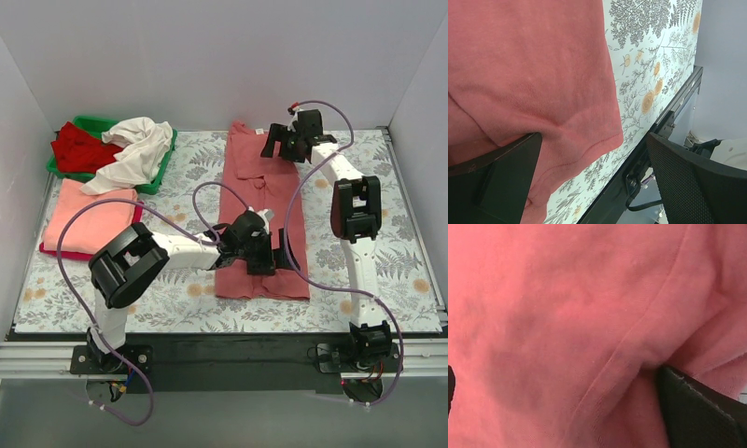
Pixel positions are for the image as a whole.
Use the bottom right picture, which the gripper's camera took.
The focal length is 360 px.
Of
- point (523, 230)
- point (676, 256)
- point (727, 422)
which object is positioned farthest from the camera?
point (523, 230)

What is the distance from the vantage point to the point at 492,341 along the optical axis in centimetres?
16.7

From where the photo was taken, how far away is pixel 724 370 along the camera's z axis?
14.3 centimetres

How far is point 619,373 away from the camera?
0.146 m

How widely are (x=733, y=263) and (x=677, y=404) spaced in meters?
0.055

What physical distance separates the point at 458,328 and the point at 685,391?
117 mm

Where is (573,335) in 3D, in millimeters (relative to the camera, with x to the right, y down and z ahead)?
(-10, 0, 150)

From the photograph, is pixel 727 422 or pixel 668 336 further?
pixel 668 336

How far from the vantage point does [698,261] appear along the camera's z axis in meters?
0.135

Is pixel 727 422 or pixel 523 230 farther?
pixel 523 230

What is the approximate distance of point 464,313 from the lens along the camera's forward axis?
174mm

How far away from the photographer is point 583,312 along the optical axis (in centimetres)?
14.9

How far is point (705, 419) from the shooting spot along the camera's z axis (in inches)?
4.10

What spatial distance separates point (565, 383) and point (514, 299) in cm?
4.5

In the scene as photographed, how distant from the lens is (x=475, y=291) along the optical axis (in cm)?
17.0

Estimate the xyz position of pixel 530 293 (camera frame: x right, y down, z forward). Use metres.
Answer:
(-0.030, -0.019, 0.157)

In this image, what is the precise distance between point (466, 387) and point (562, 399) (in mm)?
56

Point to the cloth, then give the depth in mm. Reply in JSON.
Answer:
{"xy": [539, 288], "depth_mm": 156}
